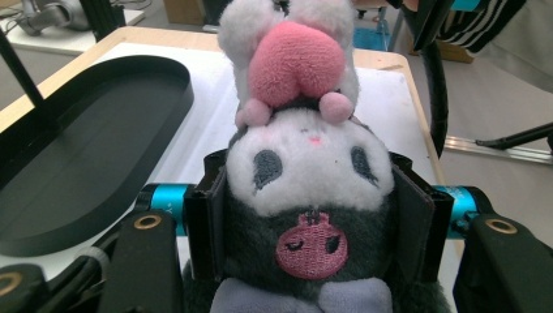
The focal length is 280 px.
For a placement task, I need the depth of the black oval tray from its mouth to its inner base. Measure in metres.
0.028 meters.
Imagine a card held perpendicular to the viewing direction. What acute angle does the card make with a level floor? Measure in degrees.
45 degrees.
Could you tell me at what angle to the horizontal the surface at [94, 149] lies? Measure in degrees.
1 degree.
